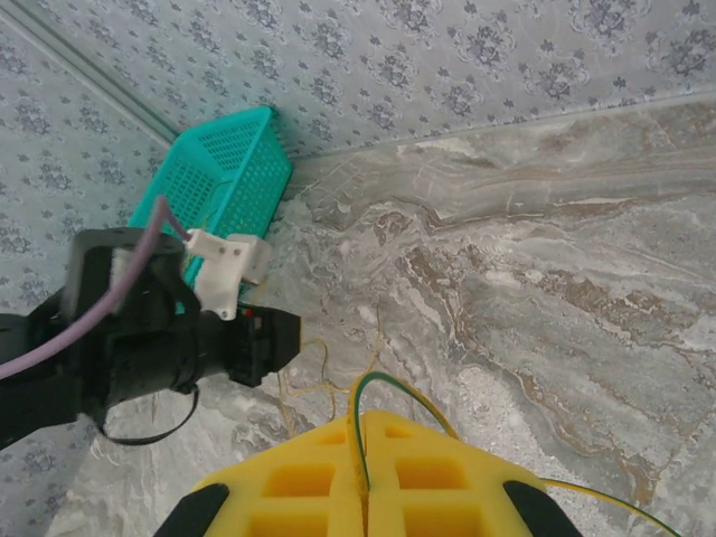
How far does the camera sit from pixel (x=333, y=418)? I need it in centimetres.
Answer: approximately 46.3 cm
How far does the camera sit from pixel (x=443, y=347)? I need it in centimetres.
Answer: approximately 43.3 cm
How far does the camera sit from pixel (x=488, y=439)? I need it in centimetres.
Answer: approximately 37.0 cm
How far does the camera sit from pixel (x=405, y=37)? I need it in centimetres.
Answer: approximately 48.2 cm
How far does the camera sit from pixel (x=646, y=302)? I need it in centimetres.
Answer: approximately 35.3 cm
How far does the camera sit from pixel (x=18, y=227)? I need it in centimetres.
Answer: approximately 64.9 cm
